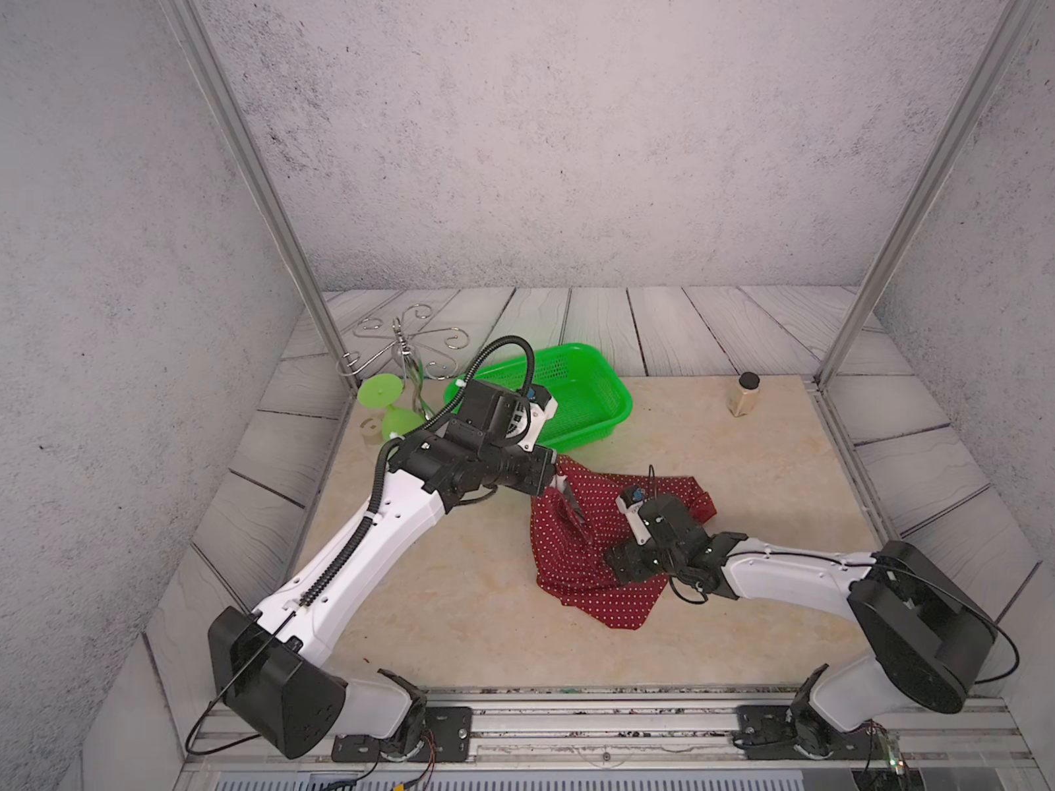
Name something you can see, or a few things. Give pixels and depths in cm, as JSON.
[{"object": "small spice jar black lid", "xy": [741, 405], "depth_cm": 112.4}, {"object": "small clear glass cup", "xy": [372, 433], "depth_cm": 99.9}]
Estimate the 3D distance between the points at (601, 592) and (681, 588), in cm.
15.7
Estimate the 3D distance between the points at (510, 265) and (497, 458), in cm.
56.7
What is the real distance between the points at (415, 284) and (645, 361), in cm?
56.8
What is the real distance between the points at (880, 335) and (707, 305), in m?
0.37
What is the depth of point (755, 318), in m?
1.15
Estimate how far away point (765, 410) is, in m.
1.17
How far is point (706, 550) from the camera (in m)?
0.68
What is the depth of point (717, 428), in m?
1.14
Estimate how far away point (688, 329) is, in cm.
117.1
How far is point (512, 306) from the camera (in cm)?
111.9
